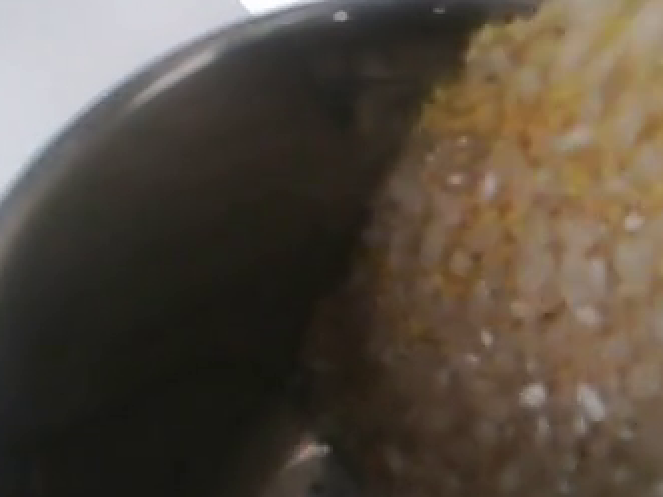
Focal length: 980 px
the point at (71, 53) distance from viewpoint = 821 mm
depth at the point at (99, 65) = 823 mm
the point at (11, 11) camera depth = 818 mm
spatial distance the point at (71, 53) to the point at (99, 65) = 24 mm
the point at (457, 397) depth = 91 mm
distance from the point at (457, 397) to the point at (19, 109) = 771 mm
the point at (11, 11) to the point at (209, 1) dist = 158 mm
